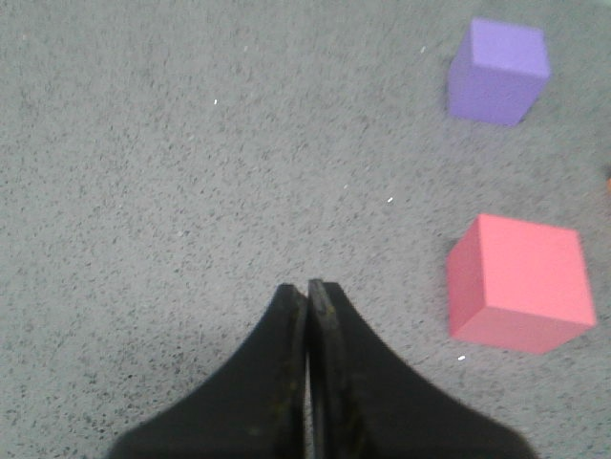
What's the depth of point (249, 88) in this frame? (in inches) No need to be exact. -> 16 in
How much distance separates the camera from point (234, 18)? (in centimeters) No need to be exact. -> 46 cm
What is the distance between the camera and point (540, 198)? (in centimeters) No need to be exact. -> 37 cm
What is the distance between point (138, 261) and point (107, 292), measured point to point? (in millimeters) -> 27 mm
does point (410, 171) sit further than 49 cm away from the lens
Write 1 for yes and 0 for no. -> 0
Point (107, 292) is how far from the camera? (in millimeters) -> 303 mm
